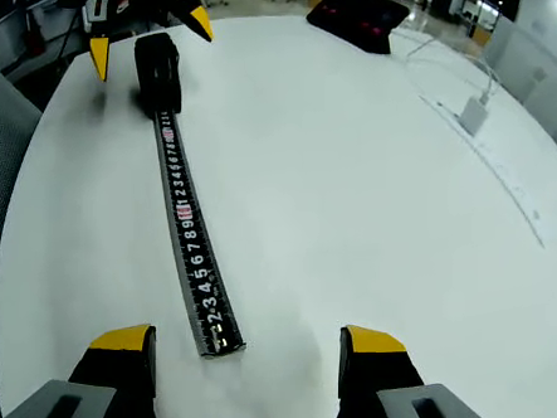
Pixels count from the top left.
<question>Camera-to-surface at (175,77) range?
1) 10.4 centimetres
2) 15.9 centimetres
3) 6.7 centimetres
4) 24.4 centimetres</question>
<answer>4</answer>
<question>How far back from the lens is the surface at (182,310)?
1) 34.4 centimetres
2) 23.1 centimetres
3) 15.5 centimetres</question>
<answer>3</answer>
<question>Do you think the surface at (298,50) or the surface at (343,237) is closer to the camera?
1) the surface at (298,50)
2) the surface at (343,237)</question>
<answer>2</answer>
